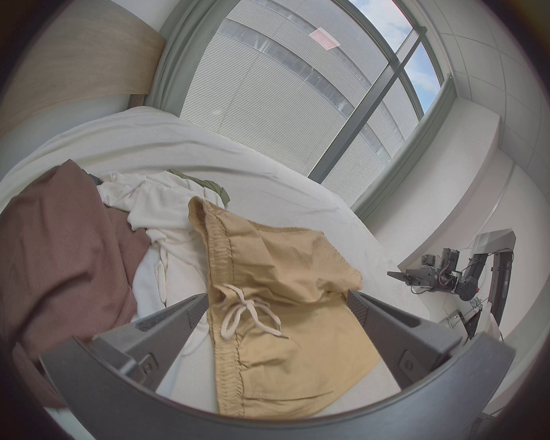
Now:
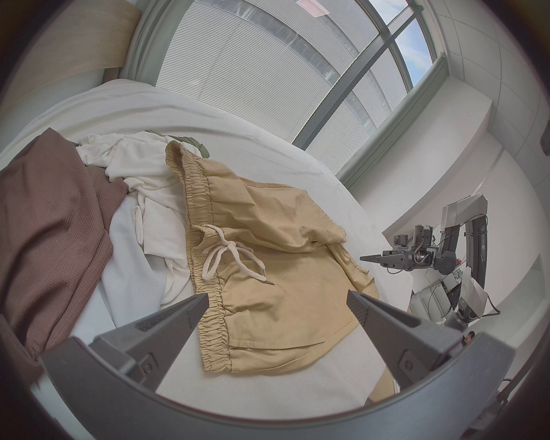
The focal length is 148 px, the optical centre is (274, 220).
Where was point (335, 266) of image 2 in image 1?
[348, 314]
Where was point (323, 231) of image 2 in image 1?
[339, 280]
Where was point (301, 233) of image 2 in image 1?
[317, 286]
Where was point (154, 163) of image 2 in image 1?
[176, 215]
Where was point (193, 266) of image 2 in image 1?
[212, 322]
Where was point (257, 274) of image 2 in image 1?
[273, 329]
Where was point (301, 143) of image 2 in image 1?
[318, 176]
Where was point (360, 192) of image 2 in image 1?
[376, 224]
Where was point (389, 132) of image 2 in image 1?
[403, 162]
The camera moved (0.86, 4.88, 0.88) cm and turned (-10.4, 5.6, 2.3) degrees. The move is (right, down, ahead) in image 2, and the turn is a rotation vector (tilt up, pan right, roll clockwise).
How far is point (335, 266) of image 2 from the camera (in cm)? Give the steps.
In image 1: (348, 314)
Lens distortion: too large to triangulate
Depth ≈ 34.6 cm
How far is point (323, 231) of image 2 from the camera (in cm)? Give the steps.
In image 1: (339, 280)
Lens distortion: too large to triangulate
Depth ≈ 33.0 cm
